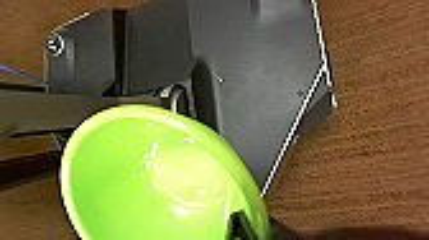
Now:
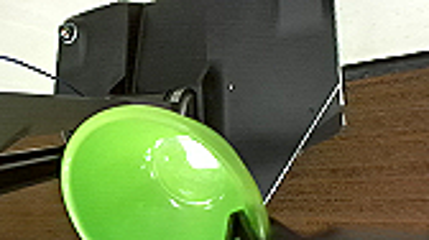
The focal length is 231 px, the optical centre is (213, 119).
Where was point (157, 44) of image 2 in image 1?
[143, 47]
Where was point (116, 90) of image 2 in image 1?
[107, 94]
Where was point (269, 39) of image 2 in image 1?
[251, 29]
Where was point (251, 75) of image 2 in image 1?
[237, 66]
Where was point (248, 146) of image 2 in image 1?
[242, 136]
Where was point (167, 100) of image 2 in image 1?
[157, 96]
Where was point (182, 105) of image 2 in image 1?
[172, 101]
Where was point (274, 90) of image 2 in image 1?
[261, 78]
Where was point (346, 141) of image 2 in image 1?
[340, 124]
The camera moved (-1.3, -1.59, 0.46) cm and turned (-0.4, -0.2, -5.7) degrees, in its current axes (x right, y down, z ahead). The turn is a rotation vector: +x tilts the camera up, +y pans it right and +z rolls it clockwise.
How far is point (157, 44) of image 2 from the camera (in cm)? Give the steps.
Match in image 1: (143, 47)
Lens distortion: small
Without the rotation = (143, 47) rotated by (0.4, 0.2, 5.7) degrees = (151, 39)
Shift in x = 151 − 157 = -6 px, too small to triangulate
Estimated depth ≈ 53.0 cm
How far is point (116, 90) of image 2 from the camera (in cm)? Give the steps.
Match in image 1: (107, 94)
Lens distortion: small
Without the rotation = (107, 94) rotated by (0.4, 0.2, 5.7) degrees = (111, 82)
Shift in y = 82 − 90 = -8 px, too small to triangulate
Estimated depth ≈ 51.0 cm
